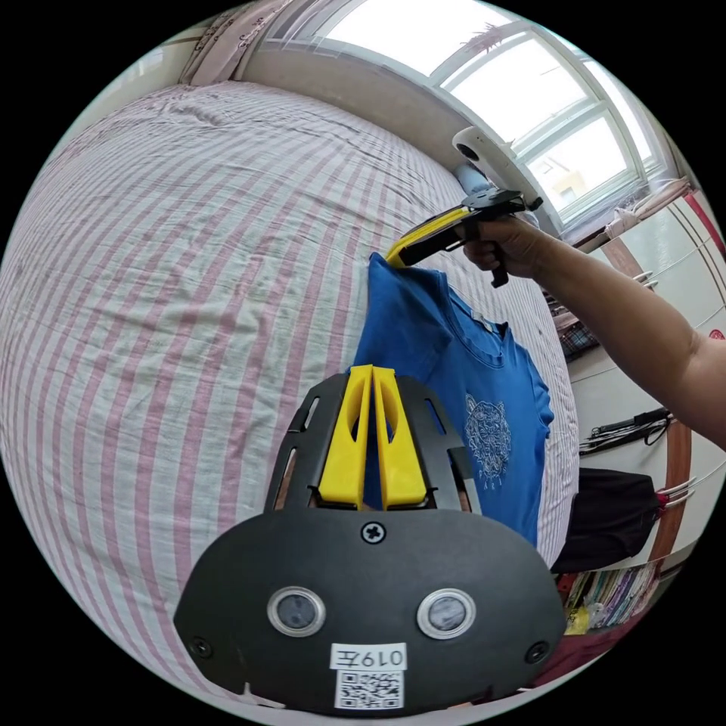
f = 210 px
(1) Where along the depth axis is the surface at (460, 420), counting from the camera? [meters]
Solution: 0.280 m
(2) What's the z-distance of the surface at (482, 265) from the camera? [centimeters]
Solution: 25.2 cm
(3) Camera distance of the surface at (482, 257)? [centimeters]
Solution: 24.2 cm
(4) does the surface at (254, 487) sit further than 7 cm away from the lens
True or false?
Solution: true
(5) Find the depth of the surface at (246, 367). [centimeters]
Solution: 18.1 cm
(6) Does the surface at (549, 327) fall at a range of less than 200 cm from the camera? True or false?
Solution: true
